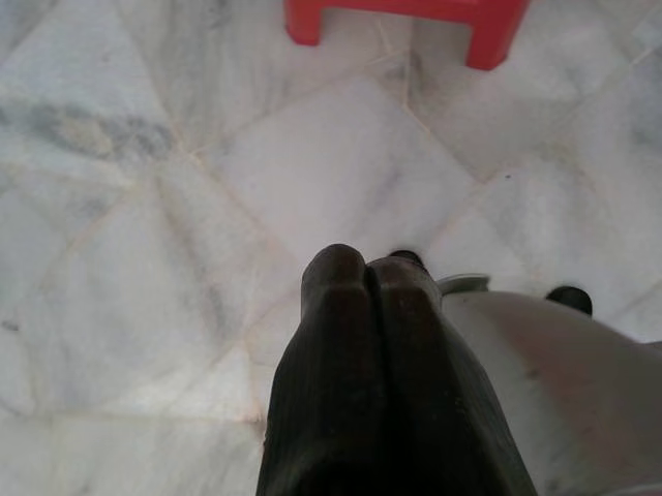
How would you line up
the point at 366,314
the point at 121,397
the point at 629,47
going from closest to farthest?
the point at 366,314 → the point at 629,47 → the point at 121,397

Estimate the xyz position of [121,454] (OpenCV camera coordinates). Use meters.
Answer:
(-0.342, 0.334, 0.683)

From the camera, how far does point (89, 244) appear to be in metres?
0.688

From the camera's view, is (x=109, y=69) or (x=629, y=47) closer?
(x=629, y=47)

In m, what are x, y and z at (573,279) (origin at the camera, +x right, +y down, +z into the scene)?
(0.351, 0.045, 0.611)

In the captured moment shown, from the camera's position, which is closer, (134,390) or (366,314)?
(366,314)

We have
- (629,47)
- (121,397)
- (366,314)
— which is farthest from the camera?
(121,397)

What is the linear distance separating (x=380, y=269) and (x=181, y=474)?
733 mm

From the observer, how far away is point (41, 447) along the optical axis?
69.6 cm

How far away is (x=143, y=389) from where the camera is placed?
67.9cm

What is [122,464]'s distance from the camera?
682 millimetres

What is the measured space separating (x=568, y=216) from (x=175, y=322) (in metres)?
0.619

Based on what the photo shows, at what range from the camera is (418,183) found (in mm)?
630

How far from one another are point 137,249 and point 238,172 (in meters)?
0.208

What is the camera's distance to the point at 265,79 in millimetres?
655

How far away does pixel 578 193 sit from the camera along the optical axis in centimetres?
61.1

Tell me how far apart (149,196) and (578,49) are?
2.263 feet

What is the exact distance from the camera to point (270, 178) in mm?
653

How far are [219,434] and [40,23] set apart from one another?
0.737 m

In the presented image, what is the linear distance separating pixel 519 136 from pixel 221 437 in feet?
2.125

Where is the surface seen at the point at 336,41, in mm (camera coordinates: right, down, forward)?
(6, -317, 644)

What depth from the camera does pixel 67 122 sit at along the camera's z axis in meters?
0.693

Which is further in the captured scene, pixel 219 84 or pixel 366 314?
pixel 219 84
